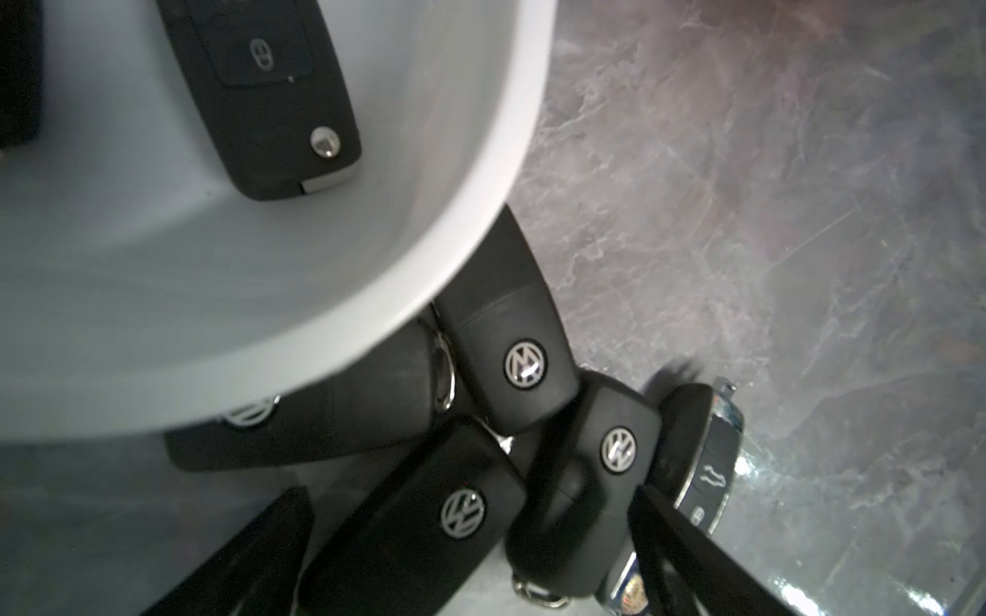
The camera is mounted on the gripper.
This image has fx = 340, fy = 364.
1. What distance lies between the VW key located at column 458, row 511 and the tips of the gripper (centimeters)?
0.7
